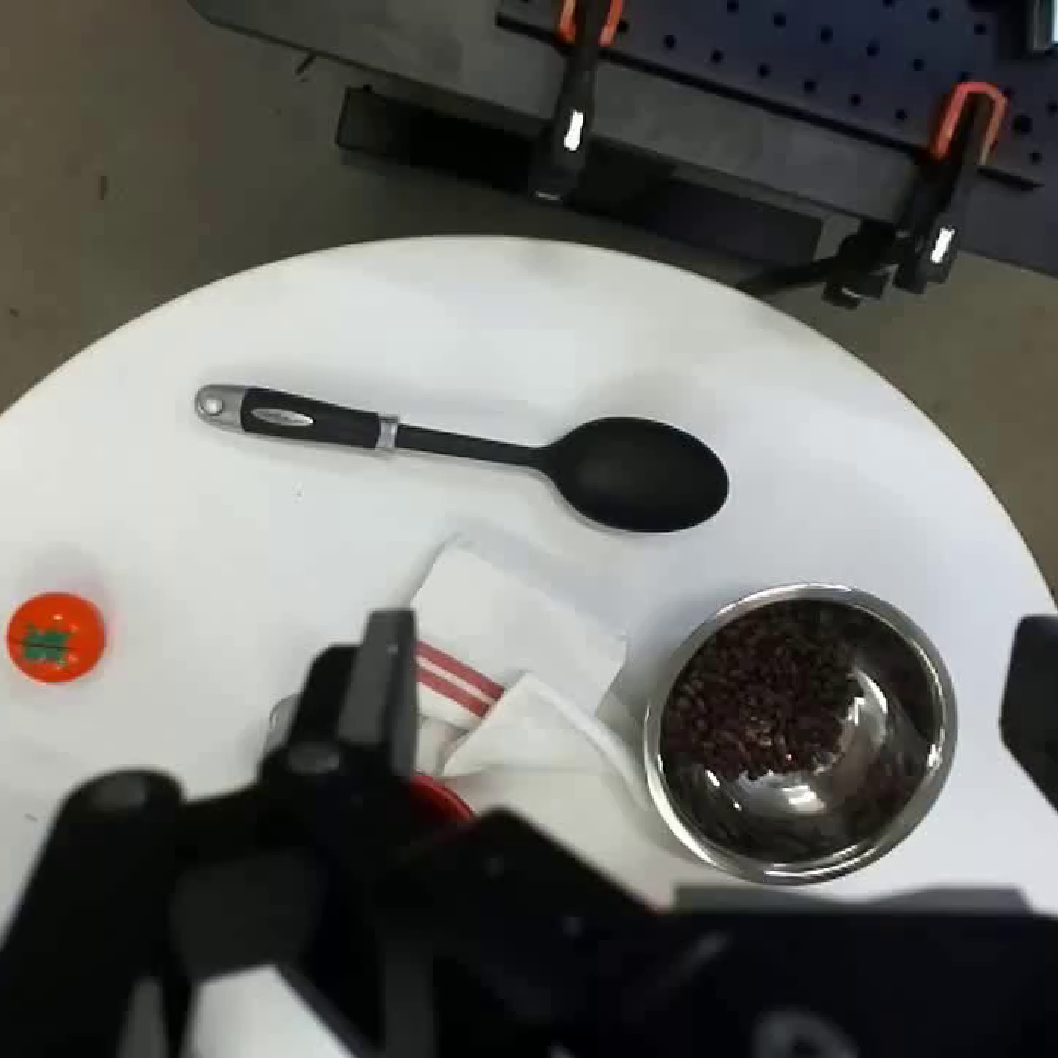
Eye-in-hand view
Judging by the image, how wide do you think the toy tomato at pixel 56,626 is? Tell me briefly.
That'd be about 6.1 centimeters.
